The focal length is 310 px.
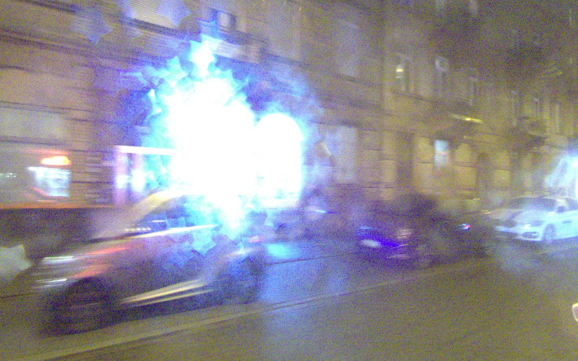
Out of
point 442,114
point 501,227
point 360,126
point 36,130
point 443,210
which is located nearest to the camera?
point 443,210

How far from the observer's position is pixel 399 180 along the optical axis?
12.6 m

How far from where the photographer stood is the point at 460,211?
675cm

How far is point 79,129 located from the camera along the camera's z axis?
7.10 meters

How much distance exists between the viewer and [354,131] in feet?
38.3

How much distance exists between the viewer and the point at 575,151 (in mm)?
21275

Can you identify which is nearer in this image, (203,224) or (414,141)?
(203,224)

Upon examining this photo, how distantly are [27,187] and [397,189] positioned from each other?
1162cm

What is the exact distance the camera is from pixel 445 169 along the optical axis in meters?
14.4

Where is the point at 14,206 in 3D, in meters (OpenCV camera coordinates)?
(-5.49, 0.50, 6.14)

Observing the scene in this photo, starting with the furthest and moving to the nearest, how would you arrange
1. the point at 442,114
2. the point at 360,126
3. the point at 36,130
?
the point at 442,114
the point at 360,126
the point at 36,130

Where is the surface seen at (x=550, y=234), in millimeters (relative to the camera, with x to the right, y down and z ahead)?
(7718, 1531, 9053)

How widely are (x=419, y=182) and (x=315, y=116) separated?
5.82 metres

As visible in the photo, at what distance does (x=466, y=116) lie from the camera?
13.4 metres

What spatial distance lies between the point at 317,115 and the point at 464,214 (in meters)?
5.44

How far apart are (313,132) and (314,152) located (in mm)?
645

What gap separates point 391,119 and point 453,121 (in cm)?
376

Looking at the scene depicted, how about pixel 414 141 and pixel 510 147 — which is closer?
pixel 414 141

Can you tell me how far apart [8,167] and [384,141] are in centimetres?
1125

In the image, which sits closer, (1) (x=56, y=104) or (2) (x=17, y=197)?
(2) (x=17, y=197)

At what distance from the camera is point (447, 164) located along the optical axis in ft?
47.0

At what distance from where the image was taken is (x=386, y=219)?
640 centimetres

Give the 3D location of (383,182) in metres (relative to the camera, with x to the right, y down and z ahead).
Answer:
(3.68, 0.10, 11.95)
